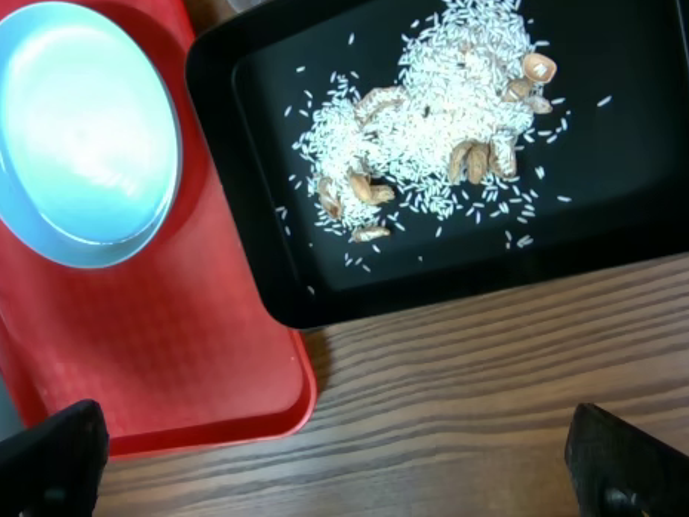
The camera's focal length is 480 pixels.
> What movement along the gripper's own three axes takes its tips to the black tray seen at (658, 160) (inches)?
Right: 6.8 inches; up: 0.3 inches; forward: 7.2 inches
